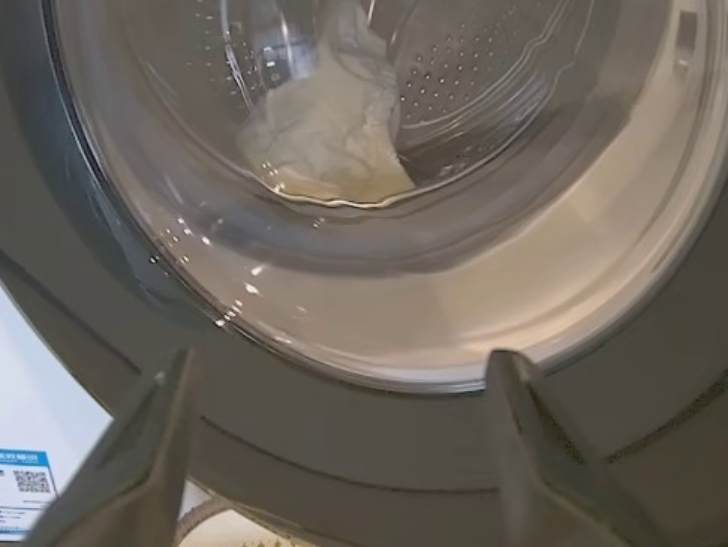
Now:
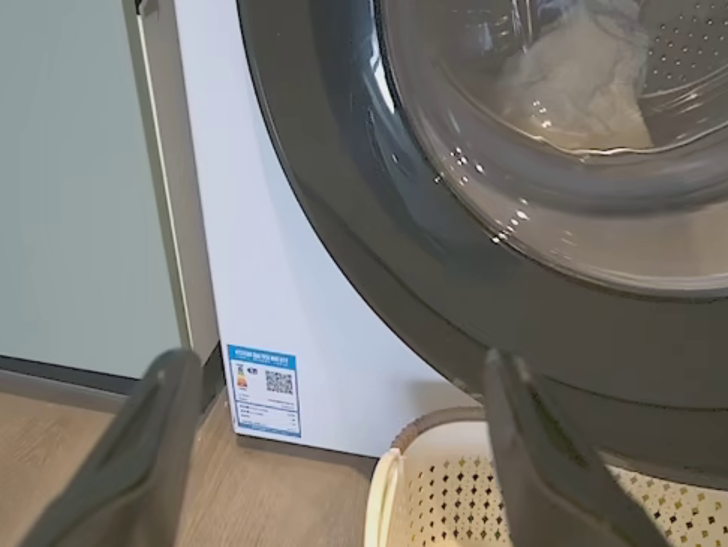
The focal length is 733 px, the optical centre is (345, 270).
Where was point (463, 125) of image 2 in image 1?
[189, 190]
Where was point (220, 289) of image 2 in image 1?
out of view
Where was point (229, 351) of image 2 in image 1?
out of view
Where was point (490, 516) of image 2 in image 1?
out of view
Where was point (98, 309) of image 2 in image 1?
out of view
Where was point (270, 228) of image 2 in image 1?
out of view
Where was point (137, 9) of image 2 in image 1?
out of view
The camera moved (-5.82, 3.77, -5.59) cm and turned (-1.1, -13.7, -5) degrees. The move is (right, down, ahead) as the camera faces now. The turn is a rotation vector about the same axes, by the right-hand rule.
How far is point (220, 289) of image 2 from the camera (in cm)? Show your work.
Same point in image 1: out of view, so can't triangulate
Depth by eye ≈ 65.7 cm
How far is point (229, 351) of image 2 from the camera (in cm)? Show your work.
Same point in image 1: out of view, so can't triangulate
Depth by eye ≈ 70.1 cm
